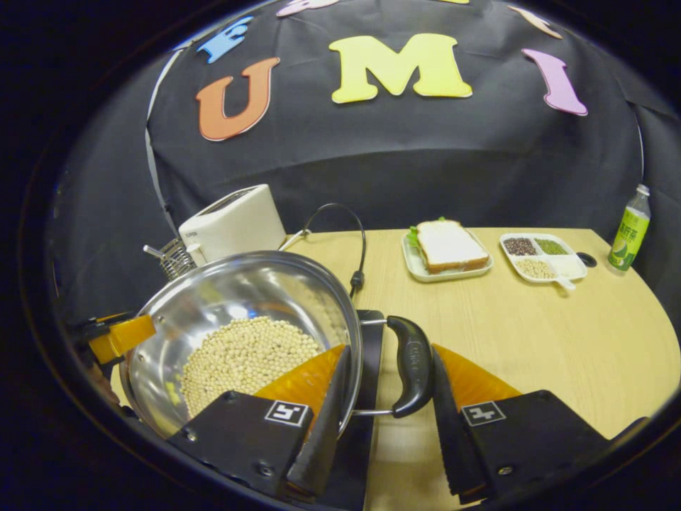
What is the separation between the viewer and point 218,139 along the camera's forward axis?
0.549 meters

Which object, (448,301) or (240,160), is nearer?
(448,301)

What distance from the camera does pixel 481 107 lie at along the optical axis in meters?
0.374

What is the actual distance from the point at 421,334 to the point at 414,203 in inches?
20.18

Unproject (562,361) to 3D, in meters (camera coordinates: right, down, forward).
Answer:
(0.256, 0.148, 0.142)

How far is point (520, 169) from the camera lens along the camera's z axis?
0.426m

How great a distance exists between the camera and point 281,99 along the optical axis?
0.480 meters

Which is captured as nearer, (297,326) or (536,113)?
(297,326)

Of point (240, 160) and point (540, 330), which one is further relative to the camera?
point (240, 160)

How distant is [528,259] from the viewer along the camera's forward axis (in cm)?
29.7

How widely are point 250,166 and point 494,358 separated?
2.411 ft

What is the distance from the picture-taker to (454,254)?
0.329m

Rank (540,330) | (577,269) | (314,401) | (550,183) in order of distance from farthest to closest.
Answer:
(550,183)
(577,269)
(540,330)
(314,401)

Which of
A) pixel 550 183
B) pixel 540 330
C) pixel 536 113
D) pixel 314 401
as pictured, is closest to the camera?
pixel 314 401

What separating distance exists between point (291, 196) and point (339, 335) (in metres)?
0.533

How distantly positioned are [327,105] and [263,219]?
37.6cm

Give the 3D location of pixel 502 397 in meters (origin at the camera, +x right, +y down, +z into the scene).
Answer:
(0.063, 0.068, 0.058)

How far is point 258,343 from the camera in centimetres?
21.6

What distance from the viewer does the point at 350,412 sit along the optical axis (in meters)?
0.089

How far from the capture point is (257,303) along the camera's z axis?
0.254 m

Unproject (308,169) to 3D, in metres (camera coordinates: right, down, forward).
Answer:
(-0.094, -0.260, 0.575)

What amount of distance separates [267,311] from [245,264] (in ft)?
0.220

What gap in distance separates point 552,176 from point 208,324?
33.59 inches
